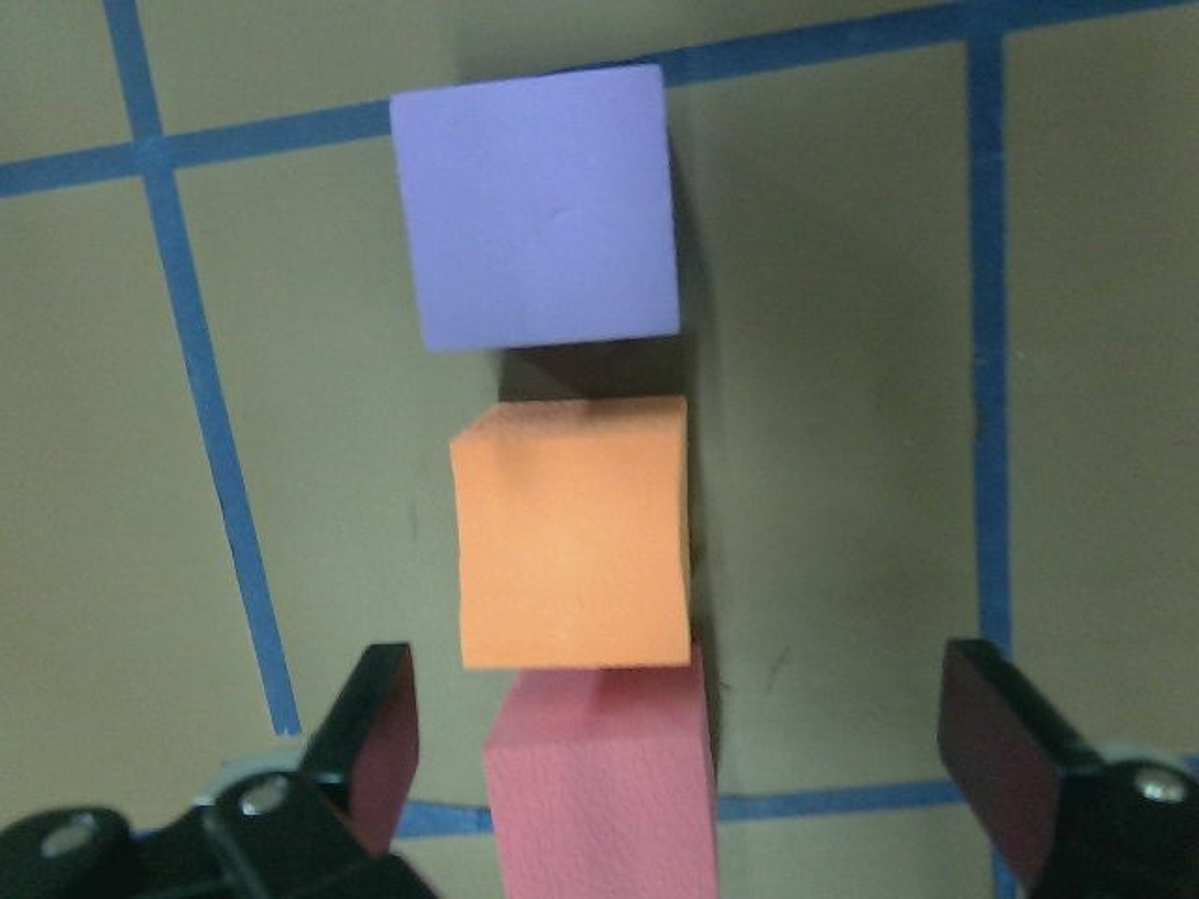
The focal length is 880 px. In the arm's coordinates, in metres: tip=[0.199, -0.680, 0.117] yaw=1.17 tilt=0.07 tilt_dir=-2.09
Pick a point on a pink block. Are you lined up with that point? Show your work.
Pink block: pixel (596, 757)
Spot straight below the gripper: (683, 555)
Offset right in the picture ~ -0.023 m
Offset up in the picture ~ -0.059 m
Picture right, in the arm's axes = (cos(yaw), sin(yaw)) = (cos(1.17), sin(1.17)) = (0.390, 0.921)
Picture up, in the arm's axes = (-sin(yaw), cos(yaw)) = (-0.921, 0.390)
Move = offset right * picture right + offset up * picture up = -0.023 * (0.390, 0.921) + (-0.059) * (-0.921, 0.390) = (0.045, -0.044) m
Goal = tip + move = (0.199, -0.680) + (0.045, -0.044) = (0.244, -0.724) m
Distance to move = sqrt(0.045**2 + (-0.044)**2) = 0.063 m
Lined up (within 0.02 m)? 0.063 >= 0.02, so no
